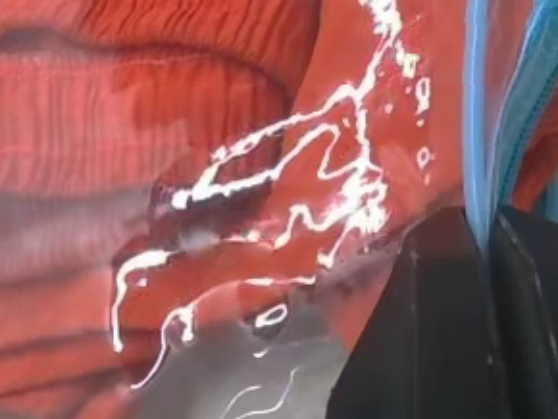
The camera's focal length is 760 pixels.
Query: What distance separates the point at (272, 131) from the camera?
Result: 0.126 metres
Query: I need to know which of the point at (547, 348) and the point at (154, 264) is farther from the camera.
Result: the point at (154, 264)
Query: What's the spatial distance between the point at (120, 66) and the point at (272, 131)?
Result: 0.034 metres
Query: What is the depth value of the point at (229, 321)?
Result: 0.125 metres
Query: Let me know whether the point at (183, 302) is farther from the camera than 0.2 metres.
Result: no
